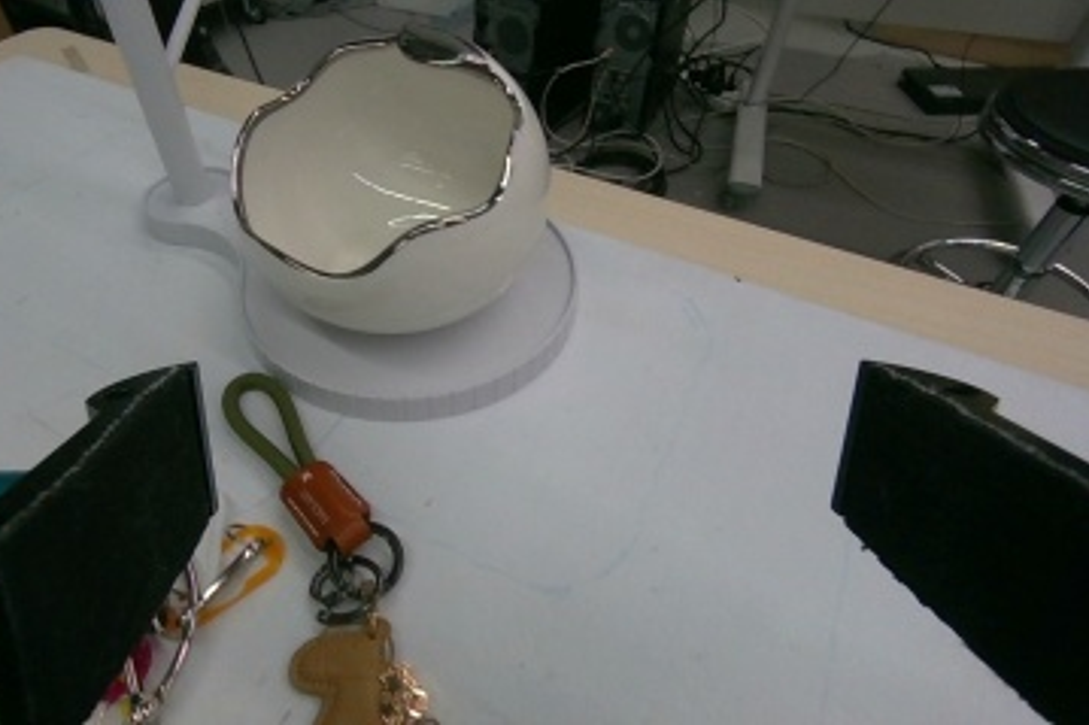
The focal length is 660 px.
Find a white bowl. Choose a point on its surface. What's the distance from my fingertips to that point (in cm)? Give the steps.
Where the fingertips would meet: at (504, 398), depth ≈ 11.2 cm
White bowl: at (392, 162), depth ≈ 32.4 cm
Forward = object depth - fingertip depth = 32.4 - 11.2 = 21.2 cm
Right of the fingertips ≈ -3.8 cm
Down from the fingertips ≈ -10.4 cm
Distance = sqrt(forward^2 + right^2 + down^2) = sqrt(21.2^2 + (-3.8)^2 + (-10.4)^2) = 23.9 cm
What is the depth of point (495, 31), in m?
1.489
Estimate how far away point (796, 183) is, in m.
1.520
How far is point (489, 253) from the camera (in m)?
0.250
